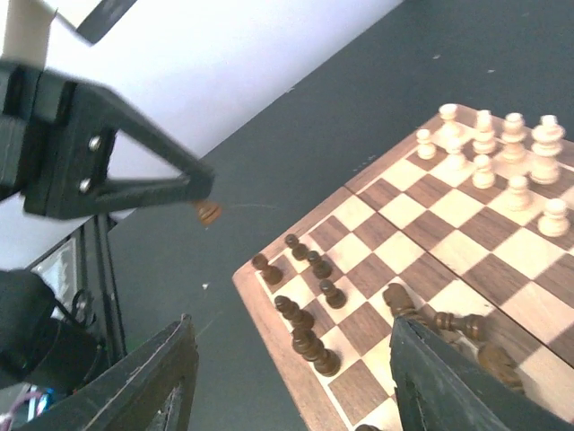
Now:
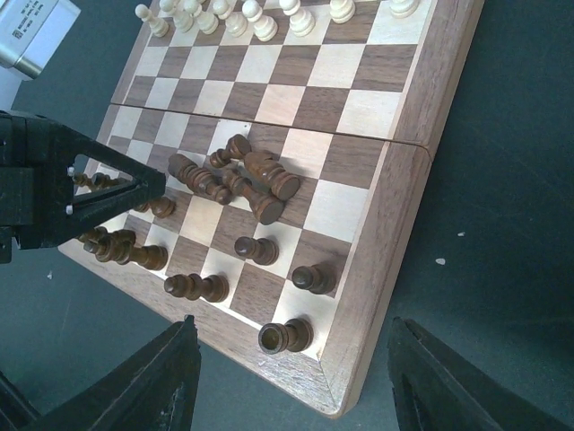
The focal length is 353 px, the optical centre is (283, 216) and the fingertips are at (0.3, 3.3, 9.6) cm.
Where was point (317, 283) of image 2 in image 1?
out of view
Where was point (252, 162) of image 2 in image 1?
[490, 360]
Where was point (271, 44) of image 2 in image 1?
[551, 242]
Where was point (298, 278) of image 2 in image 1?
out of view
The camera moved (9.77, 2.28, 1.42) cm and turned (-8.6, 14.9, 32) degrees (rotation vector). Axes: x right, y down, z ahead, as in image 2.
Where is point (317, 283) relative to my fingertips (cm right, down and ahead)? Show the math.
Same point in image 1: out of view, so can't triangulate
Depth by eye: about 17.0 cm
Right of the camera = (x - centre x) * depth / focal length = (317 - 283) * 17.0 / 353 = 1.6 cm
Down from the camera = (y - centre y) * depth / focal length = (283 - 216) * 17.0 / 353 = 3.2 cm
From the fingertips = (right, down, depth) - fingertips = (1.6, 3.2, 17.0) - (0.3, 3.3, 9.6) = (1.3, -0.1, 7.4) cm
Would the fingertips close on that exact spot? no
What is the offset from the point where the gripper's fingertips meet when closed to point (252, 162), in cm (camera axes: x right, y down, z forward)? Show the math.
Same point in image 1: (490, 360)
Lens distortion: small
Without the rotation = (490, 360) rotated by (8.6, -14.9, -32) degrees = (405, 202)
Parallax in x = 405 - 252 = 153 px
Pixels from centre = 405 - 283 = 122 px
Depth = (focal length * move right - pixels from centre * move ahead) / parallax = (353 * 9.77 - 122 * 1.42) / 153 = (3448.81 - 173.24) / 153 = 3275.57 / 153 = 21.4 cm
Right of the camera = (x - centre x) * depth / focal length = (252 - 283) * 21.4 / 353 = -1.9 cm
Down from the camera = (y - centre y) * depth / focal length = (162 - 216) * 21.4 / 353 = -3.3 cm
From the fingertips = (right, down, depth) - fingertips = (-1.9, -3.3, 21.4) - (0.3, 3.3, 9.6) = (-2.2, -6.6, 11.8) cm
Would the fingertips close on that exact spot? no
